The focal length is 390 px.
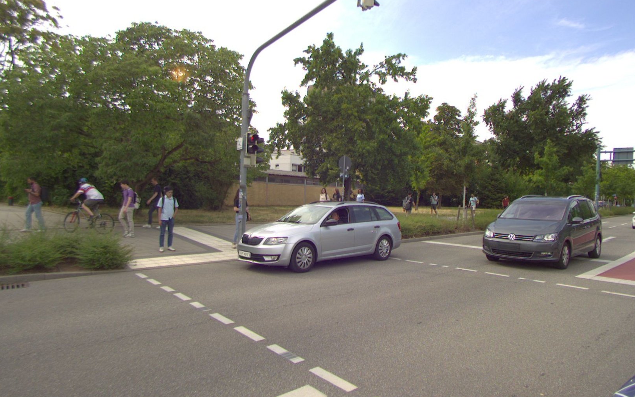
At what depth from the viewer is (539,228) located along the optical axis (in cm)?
899

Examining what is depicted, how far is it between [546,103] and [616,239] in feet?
143

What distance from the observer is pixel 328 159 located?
84.4ft

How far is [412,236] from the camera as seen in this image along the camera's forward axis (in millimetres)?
14779

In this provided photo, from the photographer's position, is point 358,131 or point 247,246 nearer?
point 247,246

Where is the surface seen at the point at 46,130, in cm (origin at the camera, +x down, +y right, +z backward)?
(-216, -895, -1278)

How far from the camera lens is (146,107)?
12.3 meters

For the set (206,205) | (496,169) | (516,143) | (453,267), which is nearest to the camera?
(453,267)

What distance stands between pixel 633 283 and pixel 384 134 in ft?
55.9

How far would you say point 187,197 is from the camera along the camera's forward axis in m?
25.1

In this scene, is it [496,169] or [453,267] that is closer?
[453,267]

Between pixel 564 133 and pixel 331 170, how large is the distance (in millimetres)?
43363

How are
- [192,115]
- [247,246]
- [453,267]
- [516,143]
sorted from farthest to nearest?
[516,143] > [192,115] > [453,267] > [247,246]

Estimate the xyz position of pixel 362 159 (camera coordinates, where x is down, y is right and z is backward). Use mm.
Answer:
(-2301, 2792, -24088)

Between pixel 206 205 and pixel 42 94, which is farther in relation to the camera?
pixel 206 205

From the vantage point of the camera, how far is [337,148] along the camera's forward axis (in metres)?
29.0

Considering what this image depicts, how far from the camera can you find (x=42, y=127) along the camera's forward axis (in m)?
13.2

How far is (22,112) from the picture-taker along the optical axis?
13149 mm

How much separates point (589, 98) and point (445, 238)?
53.8 m

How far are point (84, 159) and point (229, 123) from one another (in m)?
9.14

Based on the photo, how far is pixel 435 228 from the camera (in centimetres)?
1573

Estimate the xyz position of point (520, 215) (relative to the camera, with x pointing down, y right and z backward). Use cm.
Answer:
(41, 518, -996)

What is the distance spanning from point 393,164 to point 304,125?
23.1ft
